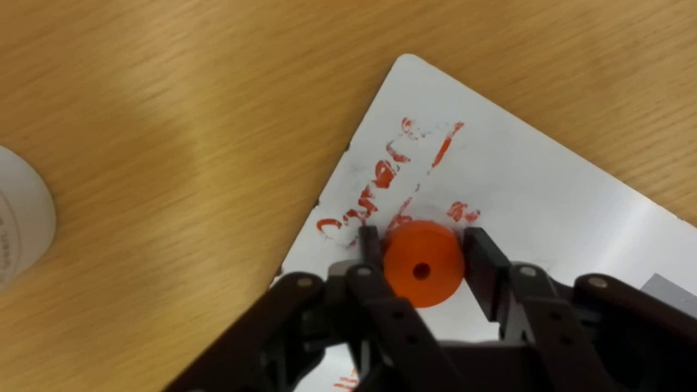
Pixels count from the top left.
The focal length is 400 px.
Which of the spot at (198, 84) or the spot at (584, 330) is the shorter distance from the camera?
spot at (584, 330)
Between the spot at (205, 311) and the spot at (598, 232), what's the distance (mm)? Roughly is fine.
181
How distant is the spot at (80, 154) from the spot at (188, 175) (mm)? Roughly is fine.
44
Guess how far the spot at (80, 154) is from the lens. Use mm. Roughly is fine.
165
